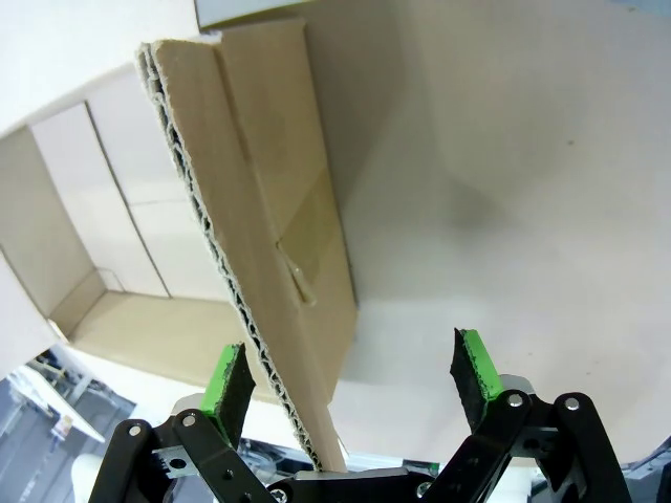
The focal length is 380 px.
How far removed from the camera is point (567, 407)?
8.6cm

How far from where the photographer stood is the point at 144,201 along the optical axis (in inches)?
13.13

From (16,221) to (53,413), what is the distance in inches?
84.77

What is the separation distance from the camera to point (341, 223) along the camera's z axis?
11.64 inches

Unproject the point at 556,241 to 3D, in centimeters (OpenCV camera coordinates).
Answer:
(16.3, -1.4, 25.0)

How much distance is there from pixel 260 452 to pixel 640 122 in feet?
3.58

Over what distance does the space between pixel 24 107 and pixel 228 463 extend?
0.24 m

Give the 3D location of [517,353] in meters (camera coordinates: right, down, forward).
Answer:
(0.174, 0.089, 0.331)

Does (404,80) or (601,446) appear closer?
(601,446)

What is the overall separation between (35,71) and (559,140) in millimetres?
318

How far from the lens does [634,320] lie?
0.27 m

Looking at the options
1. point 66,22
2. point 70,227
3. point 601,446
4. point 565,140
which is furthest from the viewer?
point 70,227

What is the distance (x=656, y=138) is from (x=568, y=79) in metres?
0.08

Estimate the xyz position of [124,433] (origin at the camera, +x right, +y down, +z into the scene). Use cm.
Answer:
(-5.8, 4.8, 8.7)

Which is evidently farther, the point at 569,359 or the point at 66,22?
the point at 569,359

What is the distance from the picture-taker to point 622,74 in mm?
165

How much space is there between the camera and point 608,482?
0.196 ft

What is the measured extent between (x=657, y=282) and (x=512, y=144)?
0.599 feet

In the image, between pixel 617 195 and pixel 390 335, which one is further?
pixel 390 335

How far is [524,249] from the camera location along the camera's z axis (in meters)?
0.26

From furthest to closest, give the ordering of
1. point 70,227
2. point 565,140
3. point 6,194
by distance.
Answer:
point 70,227 > point 6,194 > point 565,140

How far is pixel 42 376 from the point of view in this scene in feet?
4.44

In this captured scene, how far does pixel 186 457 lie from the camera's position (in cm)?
9.1
